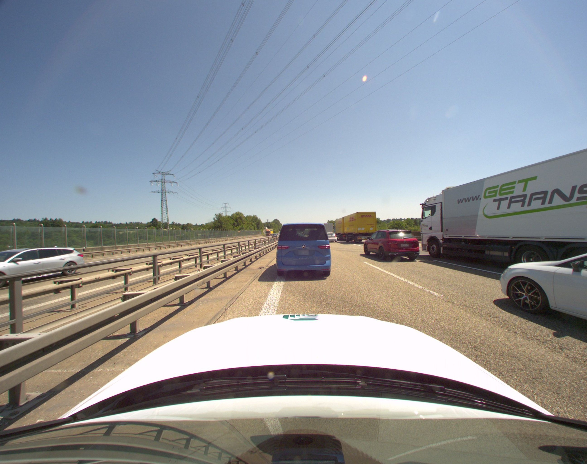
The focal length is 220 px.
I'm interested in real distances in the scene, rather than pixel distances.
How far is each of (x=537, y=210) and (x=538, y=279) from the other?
5010mm

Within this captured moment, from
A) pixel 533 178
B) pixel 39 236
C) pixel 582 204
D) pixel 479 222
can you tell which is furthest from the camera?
pixel 39 236

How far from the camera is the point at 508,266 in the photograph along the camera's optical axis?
443cm

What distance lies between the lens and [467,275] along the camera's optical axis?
24.2ft

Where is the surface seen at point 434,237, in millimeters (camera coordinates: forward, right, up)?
(12819, 7985, -395)

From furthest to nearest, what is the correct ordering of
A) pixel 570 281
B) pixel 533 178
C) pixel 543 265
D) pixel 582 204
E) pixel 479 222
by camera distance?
pixel 479 222 → pixel 533 178 → pixel 582 204 → pixel 543 265 → pixel 570 281

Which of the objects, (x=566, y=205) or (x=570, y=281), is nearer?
(x=570, y=281)

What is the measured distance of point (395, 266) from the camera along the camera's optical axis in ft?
30.9

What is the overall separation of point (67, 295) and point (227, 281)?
443cm

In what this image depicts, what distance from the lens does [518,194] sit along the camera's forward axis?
7.63 metres

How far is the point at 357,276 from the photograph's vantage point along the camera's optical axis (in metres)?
7.52

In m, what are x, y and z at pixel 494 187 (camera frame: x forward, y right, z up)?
(8.69, 7.79, 1.68)

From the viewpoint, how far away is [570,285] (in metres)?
3.41

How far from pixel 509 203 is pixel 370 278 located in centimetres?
604

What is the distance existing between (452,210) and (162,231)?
1655 inches

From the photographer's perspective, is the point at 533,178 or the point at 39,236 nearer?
the point at 533,178

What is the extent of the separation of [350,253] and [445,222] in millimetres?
5992

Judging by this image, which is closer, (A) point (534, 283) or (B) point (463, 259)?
(A) point (534, 283)

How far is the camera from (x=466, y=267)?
8.88m

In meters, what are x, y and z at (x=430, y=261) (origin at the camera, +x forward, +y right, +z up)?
(10.92, 6.60, -1.49)

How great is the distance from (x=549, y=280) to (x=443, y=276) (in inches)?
141

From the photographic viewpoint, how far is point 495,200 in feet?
28.4

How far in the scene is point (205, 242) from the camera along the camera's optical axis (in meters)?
56.1
